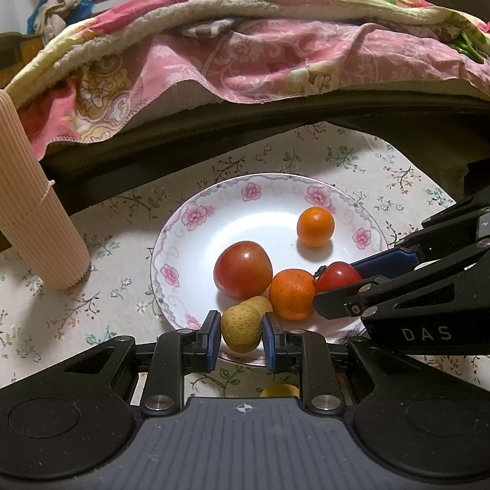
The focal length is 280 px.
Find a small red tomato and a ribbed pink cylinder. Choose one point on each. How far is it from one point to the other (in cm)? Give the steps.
Small red tomato: pixel (338, 276), depth ≈ 16.4 cm
Ribbed pink cylinder: pixel (14, 190), depth ≈ 14.7 cm
Offset in the image plane ≈ 22.6 cm
Depth offset = 16.4 - 14.7 = 1.7 cm
Total distance = sqrt(offset in the image plane^2 + depth offset^2) = sqrt(22.6^2 + 1.7^2) = 22.7 cm
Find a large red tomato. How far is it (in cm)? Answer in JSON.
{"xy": [243, 269], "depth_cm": 18.5}
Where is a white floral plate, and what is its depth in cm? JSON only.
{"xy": [207, 221], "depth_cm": 25.2}
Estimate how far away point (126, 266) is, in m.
0.247
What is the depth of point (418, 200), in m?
0.271
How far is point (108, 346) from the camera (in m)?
0.085
